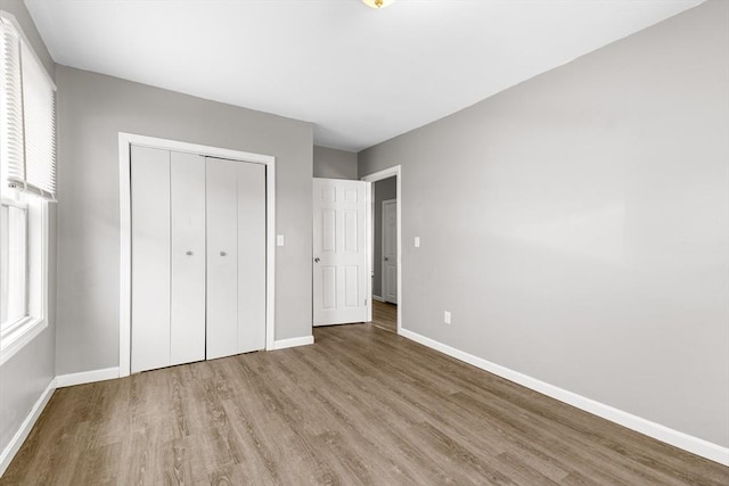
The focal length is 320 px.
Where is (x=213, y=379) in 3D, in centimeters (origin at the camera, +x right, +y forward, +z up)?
(-128, 274, -116)

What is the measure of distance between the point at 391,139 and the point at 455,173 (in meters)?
1.27

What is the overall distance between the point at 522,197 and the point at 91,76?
146 inches

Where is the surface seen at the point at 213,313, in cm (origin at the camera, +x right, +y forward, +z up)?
(-148, 318, -69)

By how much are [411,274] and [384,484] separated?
2546mm

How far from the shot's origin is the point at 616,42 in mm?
2168

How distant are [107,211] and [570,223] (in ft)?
12.1

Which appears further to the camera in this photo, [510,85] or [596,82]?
[510,85]

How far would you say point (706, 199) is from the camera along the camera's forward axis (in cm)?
182

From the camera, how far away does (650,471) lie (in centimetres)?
169

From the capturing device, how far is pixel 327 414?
2.21 m

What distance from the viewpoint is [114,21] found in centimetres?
203

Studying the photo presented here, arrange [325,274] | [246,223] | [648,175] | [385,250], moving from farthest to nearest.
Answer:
[385,250]
[325,274]
[246,223]
[648,175]

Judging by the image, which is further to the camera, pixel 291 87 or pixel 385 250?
pixel 385 250

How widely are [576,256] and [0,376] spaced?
3.51 metres

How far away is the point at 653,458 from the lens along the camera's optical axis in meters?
1.80

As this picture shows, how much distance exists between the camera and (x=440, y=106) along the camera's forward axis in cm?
324

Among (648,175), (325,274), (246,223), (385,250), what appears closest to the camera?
(648,175)

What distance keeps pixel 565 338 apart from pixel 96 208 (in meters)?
3.86

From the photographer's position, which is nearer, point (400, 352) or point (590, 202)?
point (590, 202)

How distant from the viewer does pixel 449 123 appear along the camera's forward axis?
3.44 meters

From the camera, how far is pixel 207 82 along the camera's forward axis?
2.79 m

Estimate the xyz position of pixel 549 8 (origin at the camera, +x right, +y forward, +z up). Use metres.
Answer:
(1.07, 1.87, 1.35)
